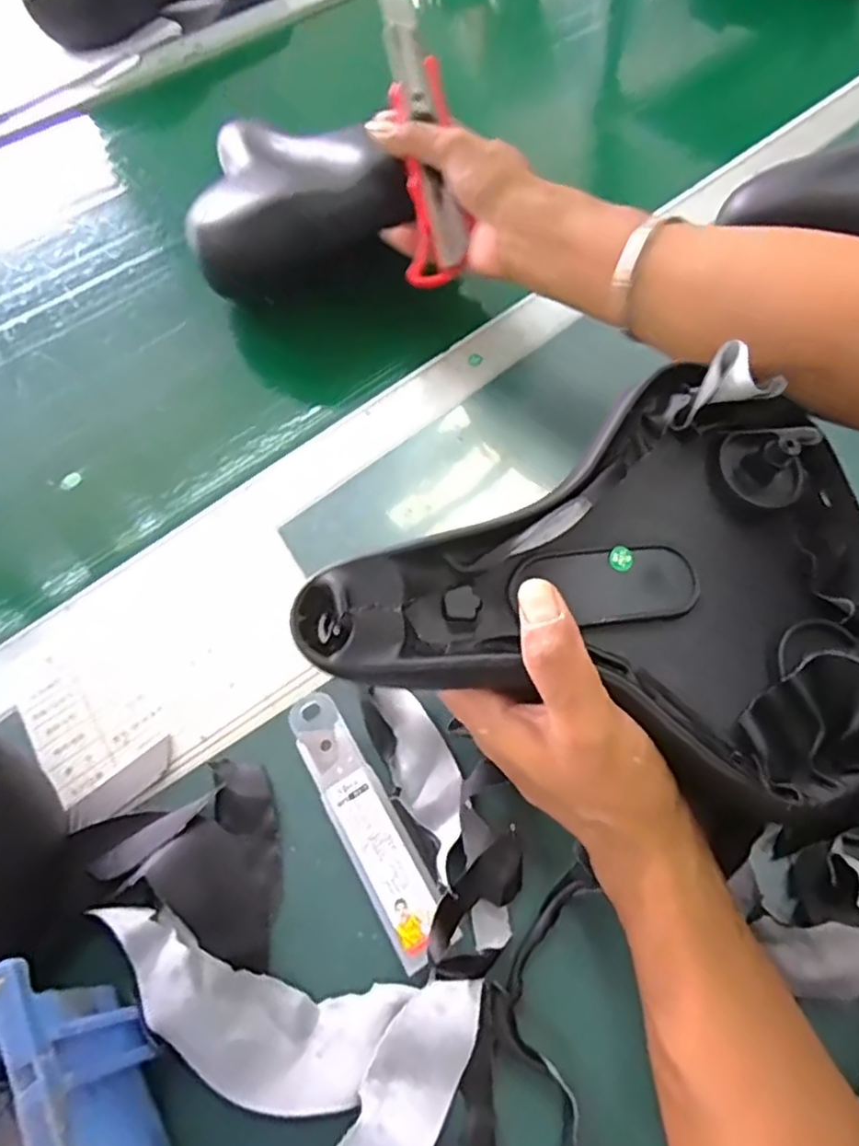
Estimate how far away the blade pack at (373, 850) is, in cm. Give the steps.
Opposite edges: (297, 704), (425, 962)
True size ≈ 12.7 cm
Size in pixels = sqrt((425 - 297)^2 + (962 - 704)^2) = 288 px
Focal length ≈ 660 px
Depth = focal length * true size / size in pixels = 660 * 12.7 / 288 = 29.1 cm
